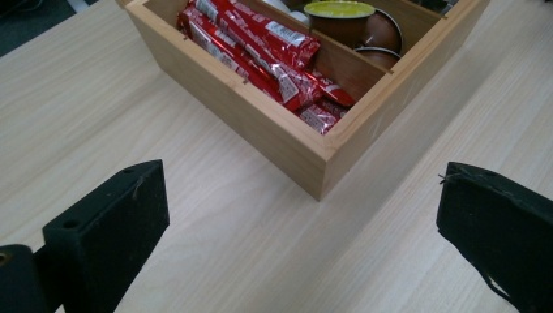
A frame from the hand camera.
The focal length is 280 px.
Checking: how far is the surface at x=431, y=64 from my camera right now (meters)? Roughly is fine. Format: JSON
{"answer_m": 0.22}
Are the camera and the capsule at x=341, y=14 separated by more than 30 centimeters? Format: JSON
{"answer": false}
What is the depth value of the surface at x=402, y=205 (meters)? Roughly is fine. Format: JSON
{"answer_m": 0.22}
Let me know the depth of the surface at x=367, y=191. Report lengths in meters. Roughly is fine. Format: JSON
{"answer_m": 0.23}
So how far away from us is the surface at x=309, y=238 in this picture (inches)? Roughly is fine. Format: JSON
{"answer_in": 9}
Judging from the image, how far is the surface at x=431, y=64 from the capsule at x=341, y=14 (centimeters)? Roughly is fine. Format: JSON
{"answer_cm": 9}
